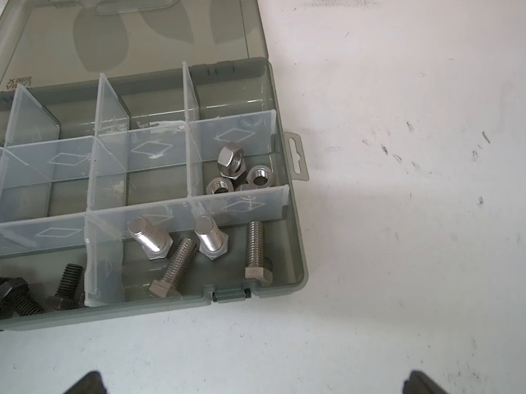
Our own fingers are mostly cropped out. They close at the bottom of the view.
Horizontal and vertical move so the jaws point at the lid? Report lengths in millimeters. Digits only. Positive means right and down.
=> [-154, -126]
To point the jaws dead-on at the silver nut at (231, 156), how much should they move horizontally and vertically in the gripper's own frame? Report lengths in millimeters. Digits only. Use signs: + is right and down.
=> [-18, -21]
How far should the end effector advance along its axis to be level with the silver nut at (231, 156)? Report lengths in millimeters. Digits only.
=> 187
